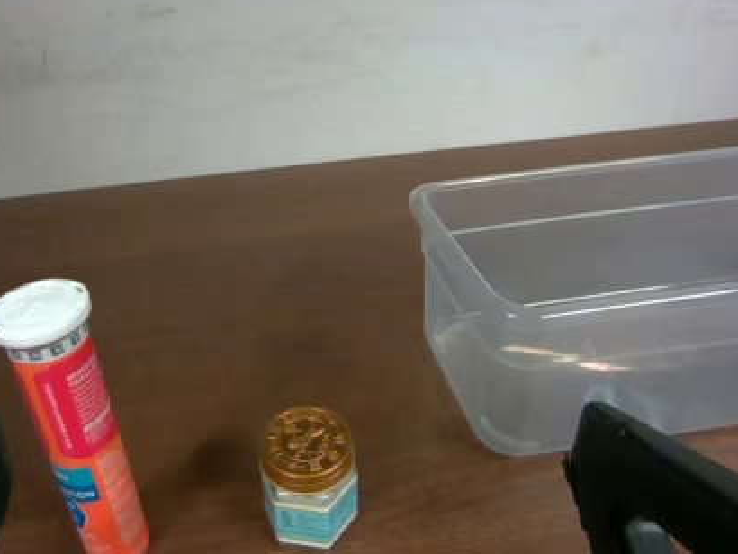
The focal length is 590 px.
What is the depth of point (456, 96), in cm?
62.1
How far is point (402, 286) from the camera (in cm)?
42.8
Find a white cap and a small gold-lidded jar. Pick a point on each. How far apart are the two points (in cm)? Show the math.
White cap: at (38, 312), depth ≈ 19.7 cm
Small gold-lidded jar: at (306, 445), depth ≈ 24.4 cm
Offset in the image plane ≈ 11.1 cm
Depth offset = 24.4 - 19.7 = 4.7 cm
Distance = sqrt(offset in the image plane^2 + depth offset^2) = sqrt(11.1^2 + 4.7^2) = 12.1 cm
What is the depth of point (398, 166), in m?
0.62
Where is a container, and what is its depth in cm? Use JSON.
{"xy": [594, 304], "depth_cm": 24.8}
